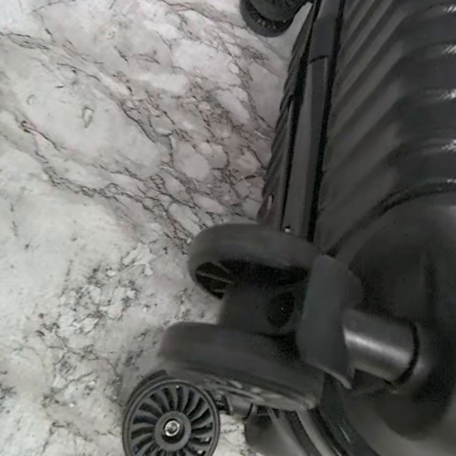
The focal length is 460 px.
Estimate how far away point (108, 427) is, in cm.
27.6
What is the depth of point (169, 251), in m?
0.33
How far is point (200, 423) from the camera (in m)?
0.26
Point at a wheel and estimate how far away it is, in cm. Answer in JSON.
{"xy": [169, 423], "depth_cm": 26.0}
